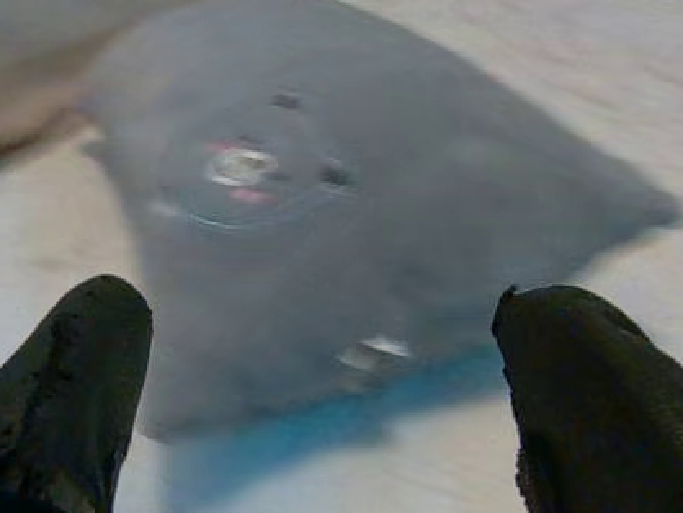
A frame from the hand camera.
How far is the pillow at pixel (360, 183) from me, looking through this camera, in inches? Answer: 12.4
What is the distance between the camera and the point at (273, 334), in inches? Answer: 11.6
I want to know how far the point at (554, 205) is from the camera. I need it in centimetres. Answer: 33.2
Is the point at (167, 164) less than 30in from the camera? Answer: Yes.
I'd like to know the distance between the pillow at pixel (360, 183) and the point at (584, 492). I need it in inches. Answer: 9.6
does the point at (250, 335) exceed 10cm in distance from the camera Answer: Yes.
